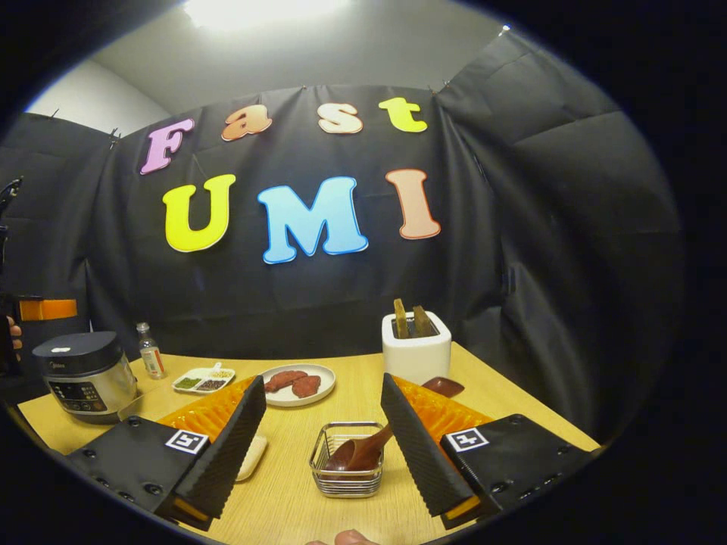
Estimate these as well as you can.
The estimated depth of the toaster at column 415, row 354 from the camera is 0.380 m.
Pixel column 294, row 102 is at a depth of 0.790 m.
Relative to the camera, pixel column 293, row 225 sits at a depth of 0.759 m.
Going straight from the toaster at column 415, row 354 to the bench at column 500, row 410 covers 0.223 m.
From the viewpoint of this photo, pixel column 434, row 159 is 0.875 m away.
In camera coordinates, the bench at column 500, row 410 has a depth of 0.322 m.
Of the two, pixel column 382, row 190 and pixel column 274, row 364, the farther is pixel column 382, row 190.
The distance from the camera to pixel column 155, row 392 comes out to 0.376 m.
